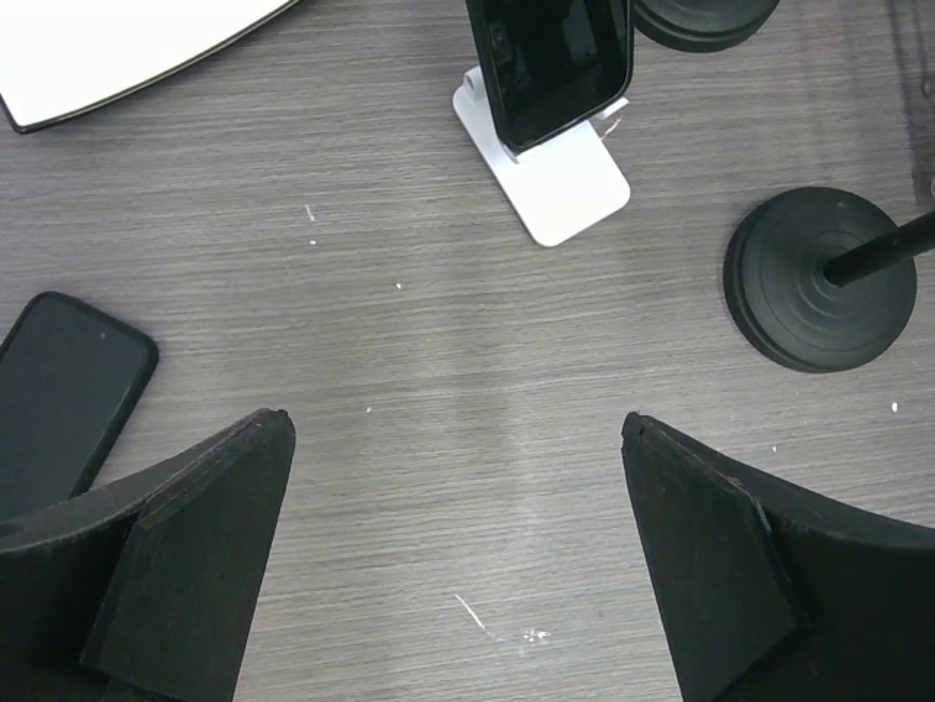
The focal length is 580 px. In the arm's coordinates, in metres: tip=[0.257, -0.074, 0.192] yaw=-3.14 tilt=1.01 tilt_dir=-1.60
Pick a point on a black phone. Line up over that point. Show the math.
Black phone: at (59, 386)
Spot straight below the gripper: (443, 427)
Gap right in the image: about -0.207 m
Gap up in the image: about 0.021 m
Image right, in the arm's axes = (cos(yaw), sin(yaw)) = (cos(-3.14), sin(-3.14)) = (-1.000, -0.002)
Image up, in the arm's axes = (-sin(yaw), cos(yaw)) = (0.002, -1.000)
Move = gap right * image right + gap up * image up = -0.207 * (-1.000, -0.002) + 0.021 * (0.002, -1.000) = (0.207, -0.021) m
Goal = tip + move = (0.257, -0.074) + (0.207, -0.021) = (0.464, -0.095) m
Length of the move = sqrt(0.207^2 + (-0.021)^2) = 0.208 m
Lined up to begin with (within 0.02 m)? 0.208 >= 0.02, so no
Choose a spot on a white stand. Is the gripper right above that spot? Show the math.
White stand: at (548, 182)
Spot straight below the gripper: (443, 427)
Gap right in the image: about 0.060 m
Gap up in the image: about 0.142 m
Image right, in the arm's axes = (cos(yaw), sin(yaw)) = (cos(-3.14), sin(-3.14)) = (-1.000, -0.002)
Image up, in the arm's axes = (-sin(yaw), cos(yaw)) = (0.002, -1.000)
Move = gap right * image right + gap up * image up = 0.060 * (-1.000, -0.002) + 0.142 * (0.002, -1.000) = (-0.060, -0.142) m
Goal = tip + move = (0.257, -0.074) + (-0.060, -0.142) = (0.197, -0.216) m
Length of the move = sqrt((-0.060)^2 + (-0.142)^2) = 0.154 m
Lined up (within 0.02 m)? 0.154 >= 0.02, so no
